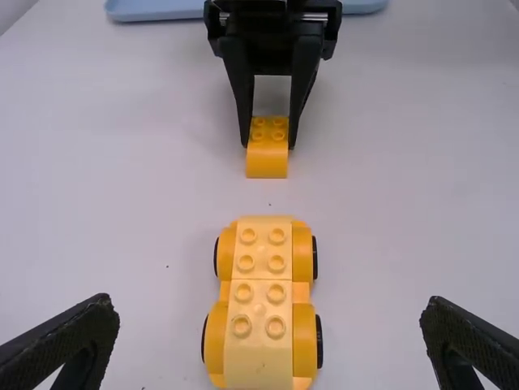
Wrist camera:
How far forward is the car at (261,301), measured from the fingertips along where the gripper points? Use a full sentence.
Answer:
The approach-axis offset between the TCP and the car at (261,301) is 1.8 inches.
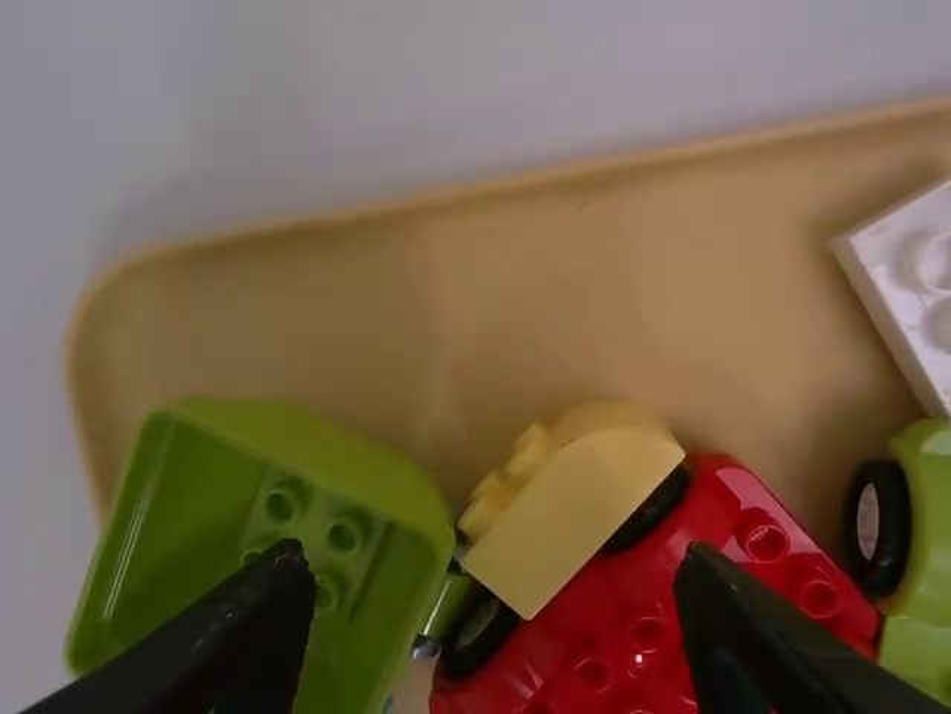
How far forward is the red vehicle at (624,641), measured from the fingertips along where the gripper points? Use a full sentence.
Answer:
The approach-axis offset between the TCP and the red vehicle at (624,641) is 0.6 inches.
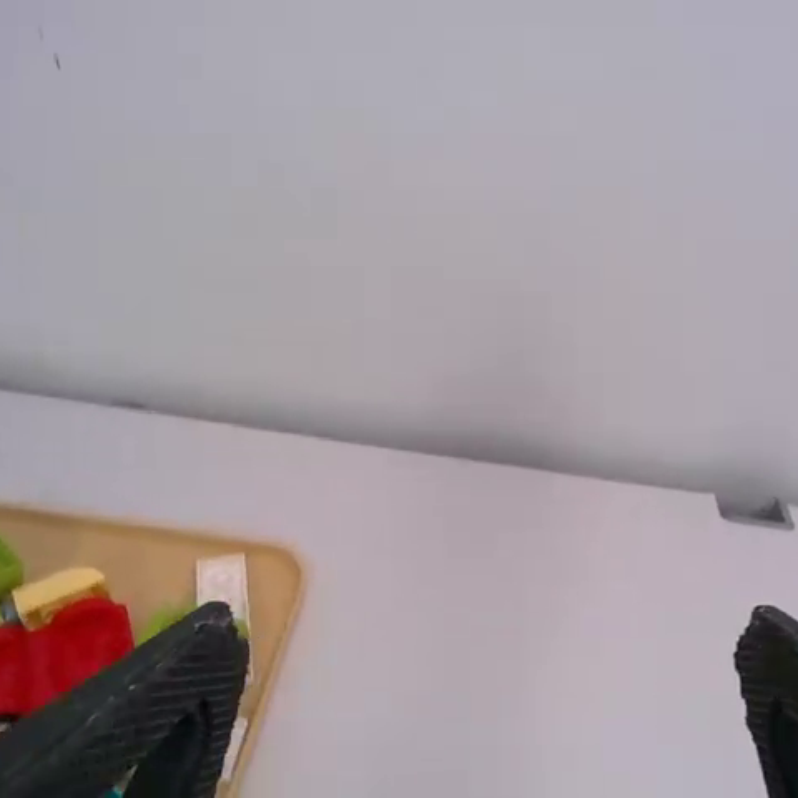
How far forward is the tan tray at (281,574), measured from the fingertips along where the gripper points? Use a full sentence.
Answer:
The approach-axis offset between the TCP and the tan tray at (281,574) is 11.4 inches.
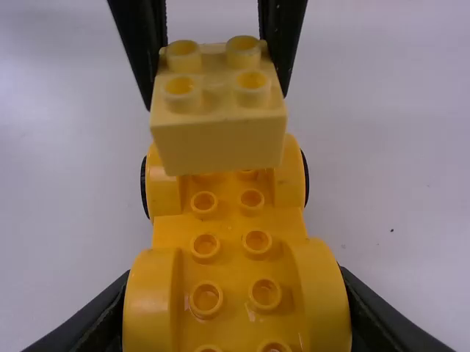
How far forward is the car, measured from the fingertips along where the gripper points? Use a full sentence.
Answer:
The approach-axis offset between the TCP and the car is 0.4 inches.
